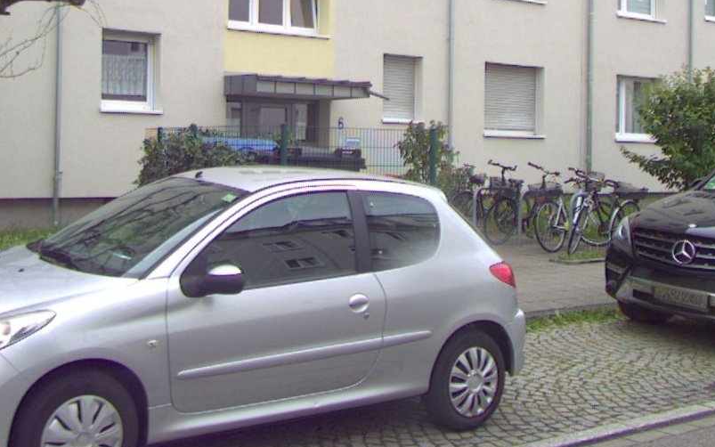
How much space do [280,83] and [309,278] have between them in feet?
31.5

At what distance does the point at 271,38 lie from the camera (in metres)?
14.9

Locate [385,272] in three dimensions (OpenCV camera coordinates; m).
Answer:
(0.14, 0.26, 4.94)

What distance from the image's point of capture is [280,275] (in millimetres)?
4505

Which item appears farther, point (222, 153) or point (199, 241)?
point (222, 153)

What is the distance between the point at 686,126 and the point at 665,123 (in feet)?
1.42

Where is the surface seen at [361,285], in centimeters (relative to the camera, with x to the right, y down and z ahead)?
(1, 31, 481)

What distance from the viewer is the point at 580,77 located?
2028 centimetres

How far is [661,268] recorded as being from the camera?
25.9ft

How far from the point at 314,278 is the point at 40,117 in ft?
29.8

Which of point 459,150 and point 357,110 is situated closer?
point 357,110

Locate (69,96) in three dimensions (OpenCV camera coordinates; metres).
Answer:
(-4.34, -1.82, 12.67)

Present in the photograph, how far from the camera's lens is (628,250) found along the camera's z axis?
7.97 m

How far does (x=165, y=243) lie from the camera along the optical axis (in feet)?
13.8

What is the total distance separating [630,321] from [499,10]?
1125cm

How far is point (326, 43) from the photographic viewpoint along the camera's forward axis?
15.7m

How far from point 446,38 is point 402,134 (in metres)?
2.22

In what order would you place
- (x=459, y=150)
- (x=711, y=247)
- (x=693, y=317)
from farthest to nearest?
(x=459, y=150), (x=693, y=317), (x=711, y=247)

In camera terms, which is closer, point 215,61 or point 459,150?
point 215,61

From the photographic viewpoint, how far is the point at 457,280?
210 inches

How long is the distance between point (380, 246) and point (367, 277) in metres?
0.89

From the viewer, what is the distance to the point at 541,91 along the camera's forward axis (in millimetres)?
19527

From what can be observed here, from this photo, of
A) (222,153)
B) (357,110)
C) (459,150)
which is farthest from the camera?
(459,150)
